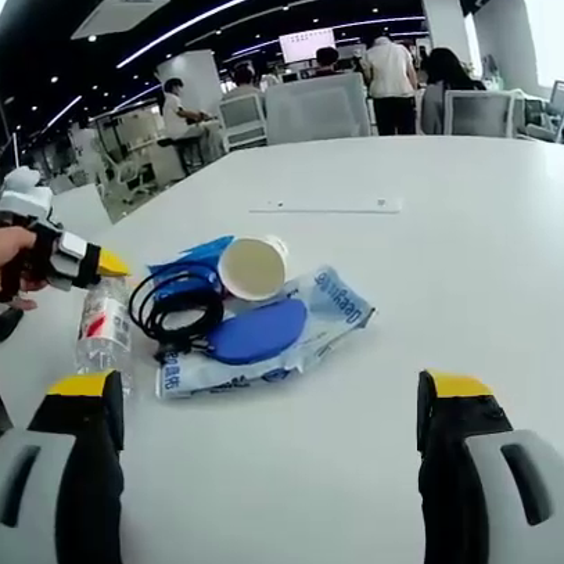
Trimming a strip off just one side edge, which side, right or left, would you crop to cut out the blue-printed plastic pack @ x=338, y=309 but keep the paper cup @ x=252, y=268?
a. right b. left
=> a.
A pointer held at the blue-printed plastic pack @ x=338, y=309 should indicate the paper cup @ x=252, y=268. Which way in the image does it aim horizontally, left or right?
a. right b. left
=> b.
